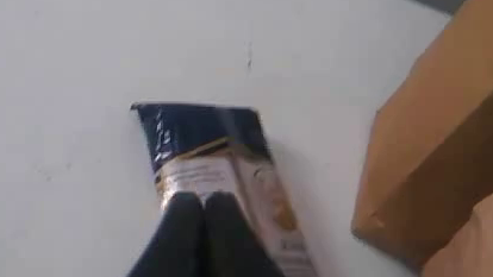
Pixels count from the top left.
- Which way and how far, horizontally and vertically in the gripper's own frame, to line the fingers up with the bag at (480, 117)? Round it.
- 16 cm to the right; 6 cm down
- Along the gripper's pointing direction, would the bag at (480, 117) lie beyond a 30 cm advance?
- No
